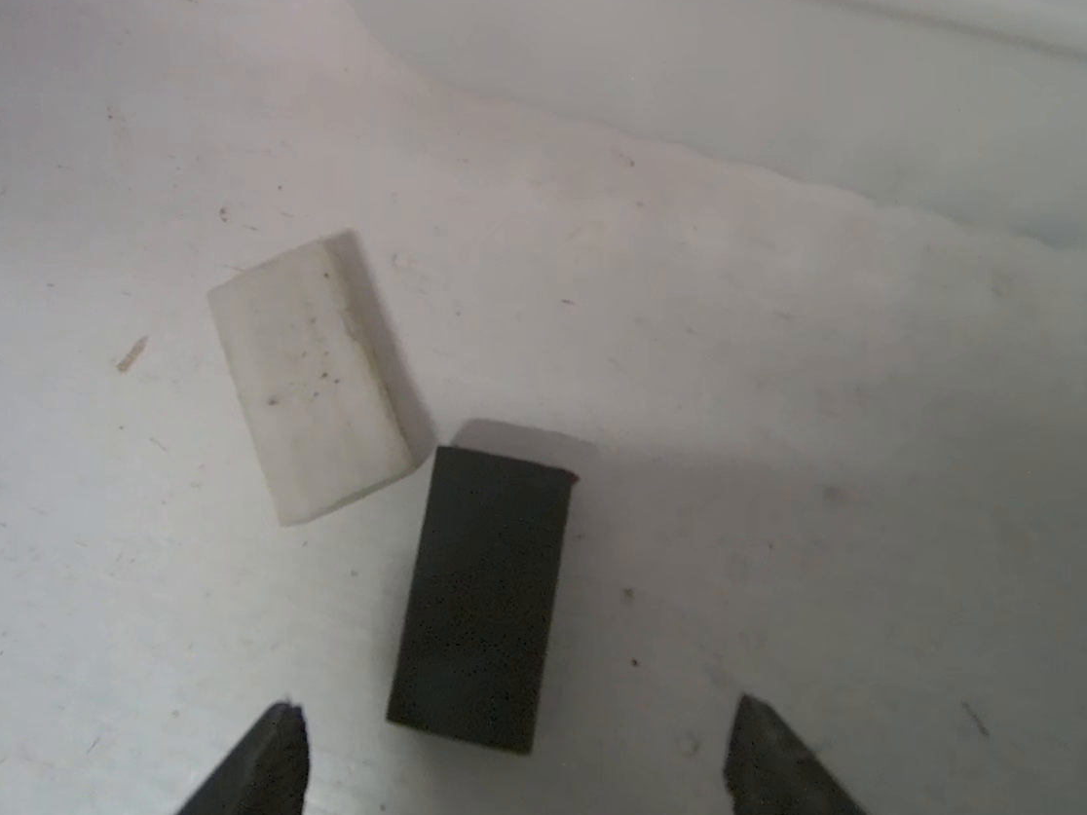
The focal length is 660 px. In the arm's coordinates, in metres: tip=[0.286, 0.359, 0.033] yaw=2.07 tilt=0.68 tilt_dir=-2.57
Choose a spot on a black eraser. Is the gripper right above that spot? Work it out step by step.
Black eraser: pixel (481, 598)
Where the gripper would land: (520, 711)
Error right in the picture ≈ -0.007 m
Error up in the picture ≈ 0.017 m
Picture right, in the arm's axes = (cos(yaw), sin(yaw)) = (cos(2.07), sin(2.07)) = (-0.479, 0.878)
Picture up, in the arm's axes = (-sin(yaw), cos(yaw)) = (-0.878, -0.479)
Move = error right · picture right + error up · picture up = -0.007 · (-0.479, 0.878) + 0.017 · (-0.878, -0.479) = (-0.012, -0.014) m
New position = tip + move = (0.286, 0.359) + (-0.012, -0.014) = (0.274, 0.345) m
Length of the move = √((-0.012)² + (-0.014)²) = 0.018 m
Lined up (within 0.02 m)? 0.018 < 0.02, so yes
